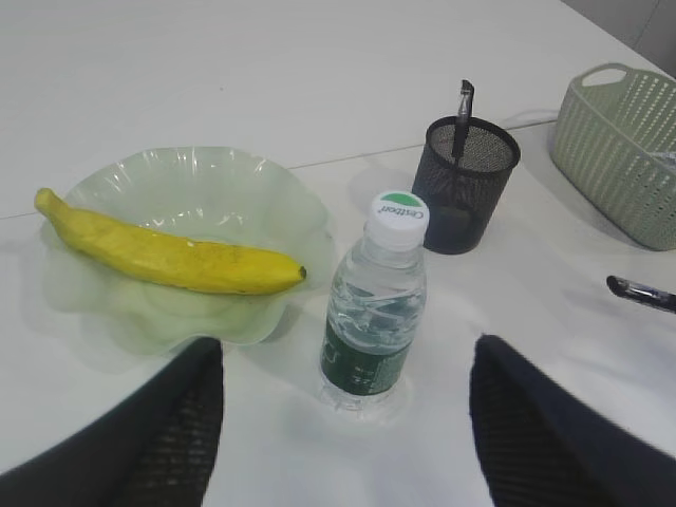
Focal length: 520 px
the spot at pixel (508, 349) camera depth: 11.2 centimetres
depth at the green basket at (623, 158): 52.2 centimetres
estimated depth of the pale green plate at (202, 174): 48.6 centimetres
